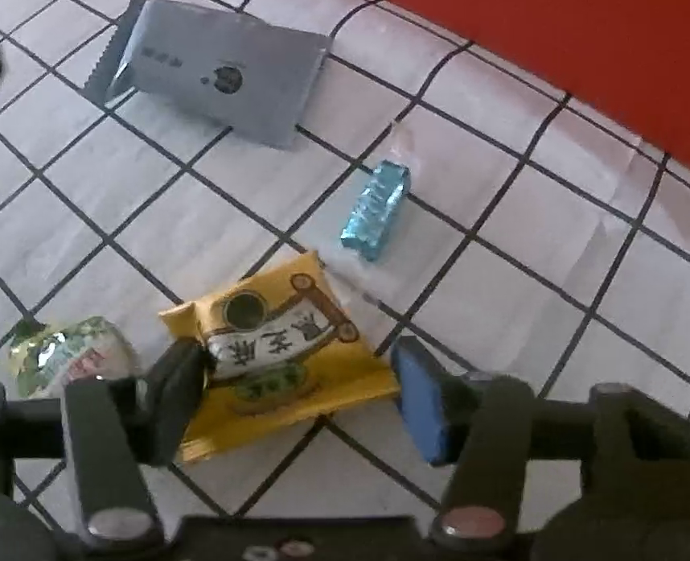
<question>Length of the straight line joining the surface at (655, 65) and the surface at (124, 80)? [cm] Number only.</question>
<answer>19.2</answer>
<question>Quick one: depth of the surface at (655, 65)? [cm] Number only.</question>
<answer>18.0</answer>
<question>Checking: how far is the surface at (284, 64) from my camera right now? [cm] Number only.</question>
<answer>21.8</answer>
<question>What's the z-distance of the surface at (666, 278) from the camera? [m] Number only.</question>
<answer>0.184</answer>
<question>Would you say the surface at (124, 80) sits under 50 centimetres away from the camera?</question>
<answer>yes</answer>
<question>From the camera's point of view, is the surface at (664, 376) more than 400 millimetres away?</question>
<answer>no</answer>
